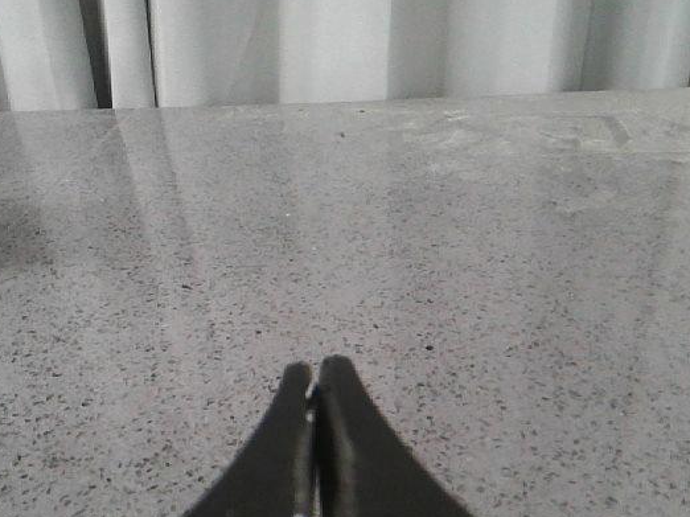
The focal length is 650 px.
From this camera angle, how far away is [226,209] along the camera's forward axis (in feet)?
1.353

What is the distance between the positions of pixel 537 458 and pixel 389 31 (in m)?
0.485

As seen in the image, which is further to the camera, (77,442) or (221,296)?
(221,296)

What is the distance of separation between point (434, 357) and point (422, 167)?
231 millimetres

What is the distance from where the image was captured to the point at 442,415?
0.241m

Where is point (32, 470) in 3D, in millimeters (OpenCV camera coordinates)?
(-105, 71, 219)

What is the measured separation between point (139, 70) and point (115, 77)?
0.084 feet

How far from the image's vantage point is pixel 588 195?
422 millimetres

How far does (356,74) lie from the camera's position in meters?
0.641

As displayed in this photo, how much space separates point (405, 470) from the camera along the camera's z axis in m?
0.080

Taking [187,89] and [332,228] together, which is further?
[187,89]

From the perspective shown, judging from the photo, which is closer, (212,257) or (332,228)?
(212,257)

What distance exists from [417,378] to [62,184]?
0.322 meters

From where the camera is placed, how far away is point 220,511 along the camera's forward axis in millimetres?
70

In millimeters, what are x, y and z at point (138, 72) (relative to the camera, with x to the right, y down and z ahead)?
(-201, -181, 621)

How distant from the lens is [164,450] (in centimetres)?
22.7

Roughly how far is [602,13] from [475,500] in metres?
0.581

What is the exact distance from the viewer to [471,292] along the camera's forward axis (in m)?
0.317

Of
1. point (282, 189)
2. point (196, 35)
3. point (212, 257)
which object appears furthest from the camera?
point (196, 35)

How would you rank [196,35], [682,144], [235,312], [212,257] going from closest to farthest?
[235,312] → [212,257] → [682,144] → [196,35]

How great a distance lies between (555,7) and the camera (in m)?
0.616

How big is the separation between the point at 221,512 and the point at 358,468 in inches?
0.69

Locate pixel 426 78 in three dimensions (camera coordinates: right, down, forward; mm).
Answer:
(82, -182, 657)
